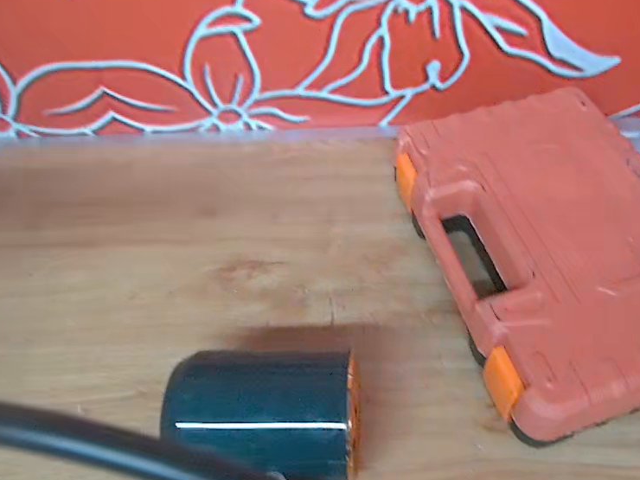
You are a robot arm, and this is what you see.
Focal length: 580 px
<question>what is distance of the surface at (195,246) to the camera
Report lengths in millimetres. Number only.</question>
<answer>512</answer>
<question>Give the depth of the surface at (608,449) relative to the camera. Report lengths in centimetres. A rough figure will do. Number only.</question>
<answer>37</answer>
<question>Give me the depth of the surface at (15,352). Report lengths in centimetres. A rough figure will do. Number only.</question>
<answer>46</answer>
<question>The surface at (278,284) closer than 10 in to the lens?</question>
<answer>no</answer>
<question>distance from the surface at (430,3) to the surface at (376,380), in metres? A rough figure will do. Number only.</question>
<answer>0.32</answer>
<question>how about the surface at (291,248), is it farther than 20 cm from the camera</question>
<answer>yes</answer>
